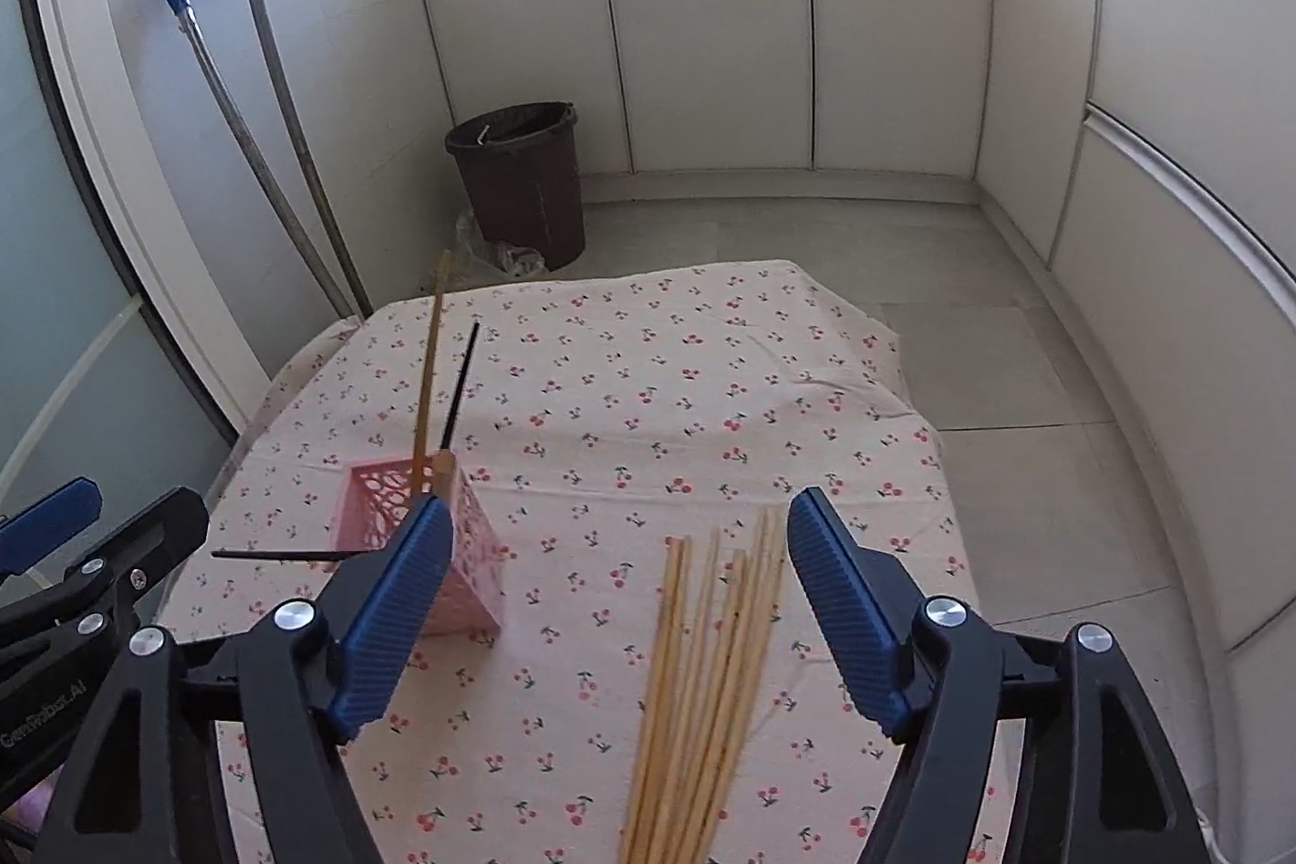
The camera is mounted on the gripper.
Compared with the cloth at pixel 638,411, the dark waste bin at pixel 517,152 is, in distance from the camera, farther.
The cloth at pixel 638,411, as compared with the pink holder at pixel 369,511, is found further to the right in the image.
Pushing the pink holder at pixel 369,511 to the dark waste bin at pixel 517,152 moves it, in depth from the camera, farther
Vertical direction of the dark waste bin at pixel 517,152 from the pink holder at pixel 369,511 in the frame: up
